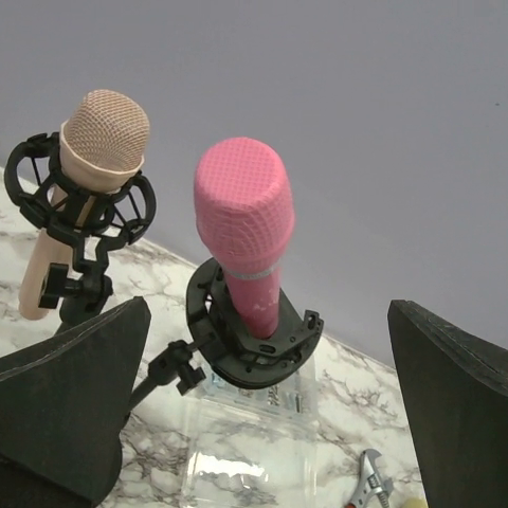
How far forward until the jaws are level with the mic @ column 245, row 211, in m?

0.038 metres

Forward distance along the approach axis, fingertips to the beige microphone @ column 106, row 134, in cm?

12.3 centimetres

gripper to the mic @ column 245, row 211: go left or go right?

left

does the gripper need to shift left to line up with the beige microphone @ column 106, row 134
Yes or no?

yes

